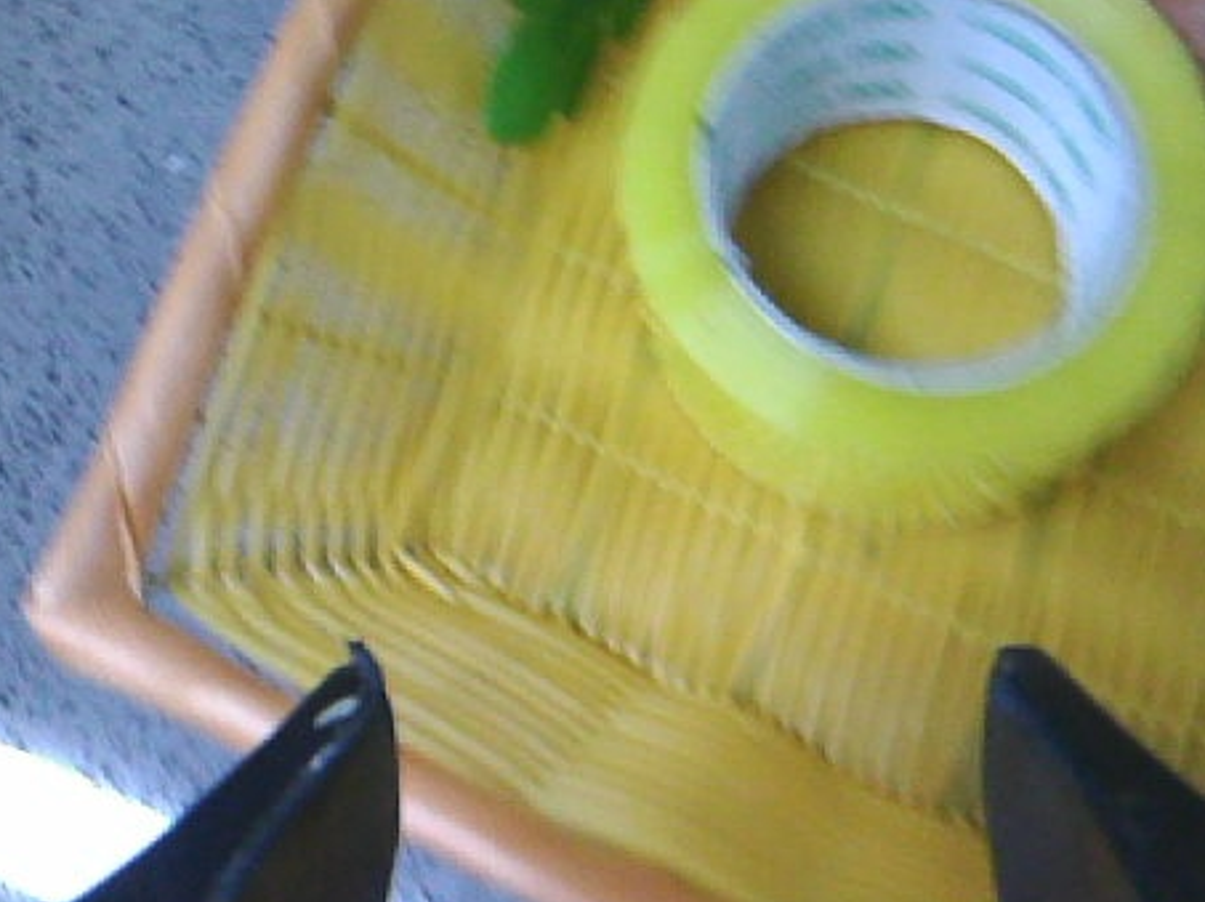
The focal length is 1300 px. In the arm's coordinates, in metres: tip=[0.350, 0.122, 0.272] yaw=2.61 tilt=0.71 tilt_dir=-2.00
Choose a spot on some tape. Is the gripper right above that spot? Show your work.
Tape: at (961, 22)
Where the gripper would land: (741, 805)
Gap right in the image ≈ 0.051 m
Gap up in the image ≈ 0.148 m
Image right, in the arm's axes = (cos(yaw), sin(yaw)) = (cos(2.61), sin(2.61)) = (-0.862, 0.507)
Image up, in the arm's axes = (-sin(yaw), cos(yaw)) = (-0.507, -0.862)
Move = gap right · image right + gap up · image up = 0.051 · (-0.862, 0.507) + 0.148 · (-0.507, -0.862) = (-0.119, -0.102) m
Target = tip + move = (0.350, 0.122) + (-0.119, -0.102) = (0.231, 0.020) m
Length of the move = √((-0.119)² + (-0.102)²) = 0.157 m
Lined up (within 0.02 m)? 0.157 ≥ 0.02, so no
